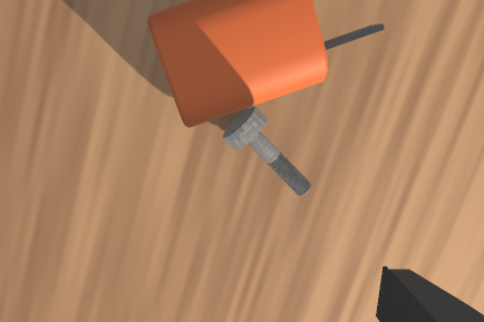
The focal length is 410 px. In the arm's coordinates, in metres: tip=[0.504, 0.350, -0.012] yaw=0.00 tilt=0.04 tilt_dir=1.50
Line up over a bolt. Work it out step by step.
Bolt: pixel (252, 136)
Where the gripper would land: (145, 228)
Gap right in the image ≈ 0.028 m
Gap up in the image ≈ 0.031 m
Image right, in the arm's axes = (cos(yaw), sin(yaw)) = (cos(0.00), sin(0.00)) = (1.000, 0.000)
Image up, in the arm's axes = (-sin(yaw), cos(yaw)) = (0.000, 1.000)
Move = gap right × image right + gap up × image up = 0.028 × (1.000, 0.000) + 0.031 × (0.000, 1.000) = (0.028, 0.031) m
New position = tip + move = (0.504, 0.350) + (0.028, 0.031) = (0.532, 0.381) m
Length of the move = √(0.028² + 0.031²) = 0.042 m
Lined up already (within 0.02 m)? 0.042 ≥ 0.02, so no
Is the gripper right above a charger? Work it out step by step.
Charger: pixel (245, 44)
Where the gripper would land: (145, 228)
Gap right in the image ≈ 0.024 m
Gap up in the image ≈ 0.053 m
Image right, in the arm's axes = (cos(yaw), sin(yaw)) = (cos(0.00), sin(0.00)) = (1.000, 0.000)
Image up, in the arm's axes = (-sin(yaw), cos(yaw)) = (0.000, 1.000)
Move = gap right × image right + gap up × image up = 0.024 × (1.000, 0.000) + 0.053 × (0.000, 1.000) = (0.024, 0.053) m
New position = tip + move = (0.504, 0.350) + (0.024, 0.053) = (0.528, 0.403) m
Length of the move = √(0.024² + 0.053²) = 0.058 m
Lined up (within 0.02 m)? 0.058 ≥ 0.02, so no
